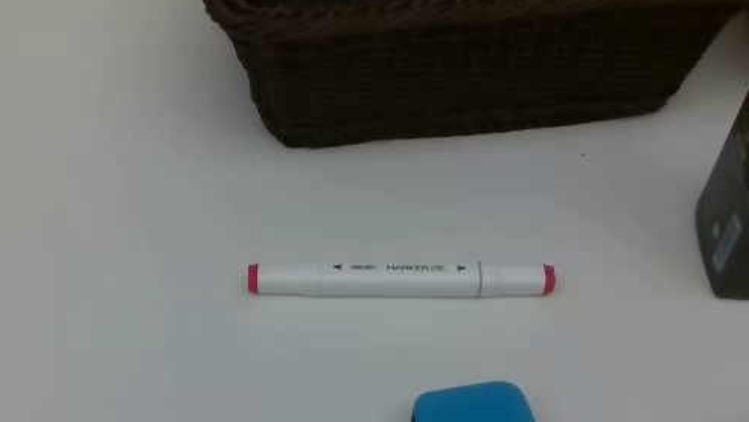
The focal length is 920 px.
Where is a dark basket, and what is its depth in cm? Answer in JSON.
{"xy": [460, 51], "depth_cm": 46.1}
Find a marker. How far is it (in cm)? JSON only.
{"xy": [399, 278], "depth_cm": 44.9}
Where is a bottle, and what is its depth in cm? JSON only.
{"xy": [726, 211], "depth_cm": 42.9}
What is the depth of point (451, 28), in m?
0.44
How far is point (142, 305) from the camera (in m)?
0.46
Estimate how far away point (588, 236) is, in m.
0.48
